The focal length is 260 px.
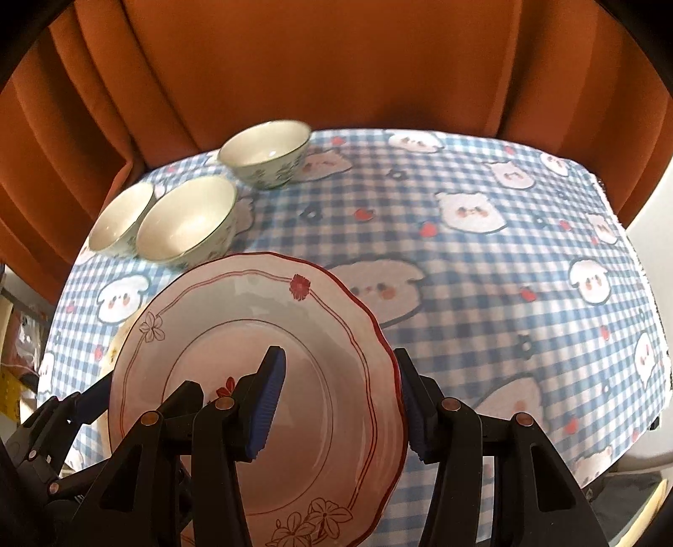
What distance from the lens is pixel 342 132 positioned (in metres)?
0.391

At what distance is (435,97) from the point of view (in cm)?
32.6

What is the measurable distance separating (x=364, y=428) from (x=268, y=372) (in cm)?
4.1

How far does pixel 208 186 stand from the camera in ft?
0.831

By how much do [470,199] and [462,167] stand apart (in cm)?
8.2

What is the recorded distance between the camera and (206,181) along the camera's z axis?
0.825ft

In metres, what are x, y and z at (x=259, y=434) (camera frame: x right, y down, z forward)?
(-0.023, 0.044, 0.067)

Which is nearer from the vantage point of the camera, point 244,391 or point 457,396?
point 244,391

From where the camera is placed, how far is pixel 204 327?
0.143 meters

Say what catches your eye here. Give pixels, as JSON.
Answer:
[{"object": "orange curtain", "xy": [337, 63]}]

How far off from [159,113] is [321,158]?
0.318 meters

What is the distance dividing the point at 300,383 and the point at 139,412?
107mm

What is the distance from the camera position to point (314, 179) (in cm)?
33.8

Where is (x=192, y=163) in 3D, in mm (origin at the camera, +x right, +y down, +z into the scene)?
(-274, -240, 402)

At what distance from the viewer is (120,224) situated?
0.928 feet

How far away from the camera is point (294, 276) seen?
13.1 centimetres

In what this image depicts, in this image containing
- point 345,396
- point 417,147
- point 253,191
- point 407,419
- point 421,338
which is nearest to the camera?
point 407,419

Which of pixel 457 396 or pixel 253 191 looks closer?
pixel 457 396
